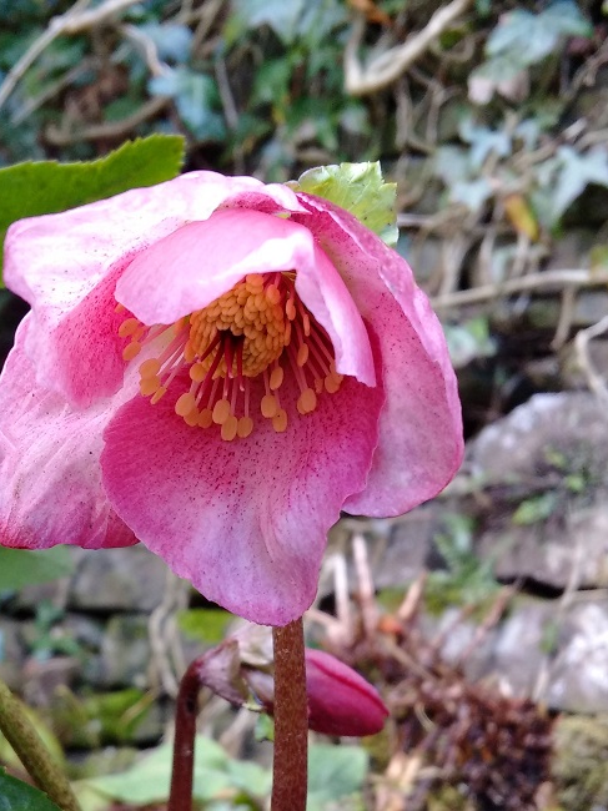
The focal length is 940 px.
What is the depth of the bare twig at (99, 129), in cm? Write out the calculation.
Endpoints: (44, 139), (169, 103)
Real size ~ 11.4 cm
Size in the image = sqrt((169 - 44)**2 + (139 - 103)**2) = 130 px
Distance = focal length * real size / size in the image = 940 * 11.4 / 130 = 82.4 cm
